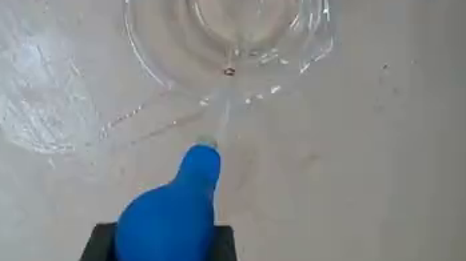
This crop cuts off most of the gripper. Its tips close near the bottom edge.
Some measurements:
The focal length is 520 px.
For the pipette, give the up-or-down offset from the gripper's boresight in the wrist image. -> 1.3 cm up
